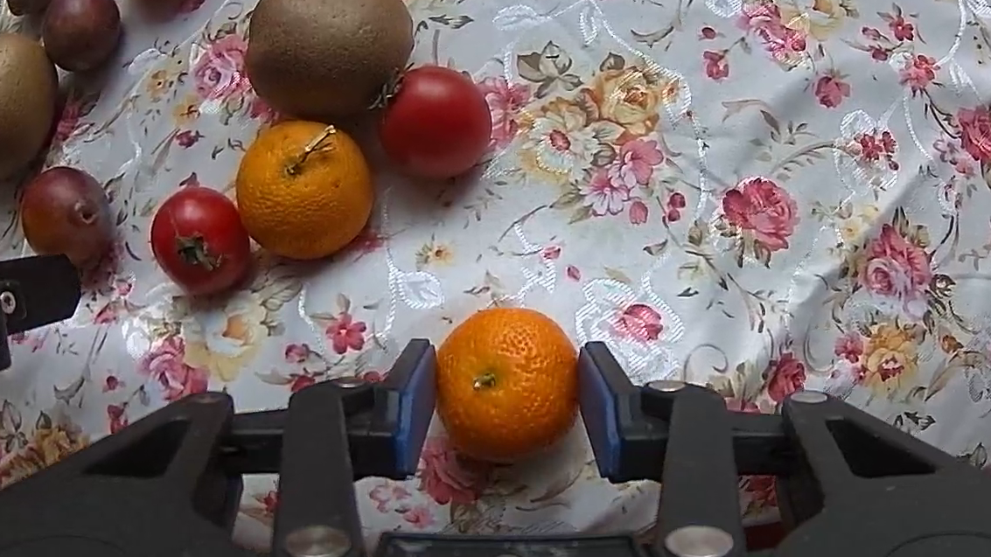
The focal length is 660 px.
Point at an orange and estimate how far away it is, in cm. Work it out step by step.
Location: (505, 366)
Edges: (506, 308), (506, 460)
Size in the image = 460 − 308 = 152 px
Real size ≈ 3.4 cm
Depth = focal length × real size ÷ size in the image = 660 × 3.4 ÷ 152 = 14.8 cm
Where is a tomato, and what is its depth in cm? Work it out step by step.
Location: (438, 126)
Edges: (414, 174), (463, 73)
Size in the image = √((463 − 414)² + (174 − 73)²) = 112 px
Real size ≈ 3.3 cm
Depth = focal length × real size ÷ size in the image = 660 × 3.3 ÷ 112 = 19.4 cm
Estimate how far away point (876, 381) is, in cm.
18.7
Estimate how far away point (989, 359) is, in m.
0.187
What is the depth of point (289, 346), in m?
0.180
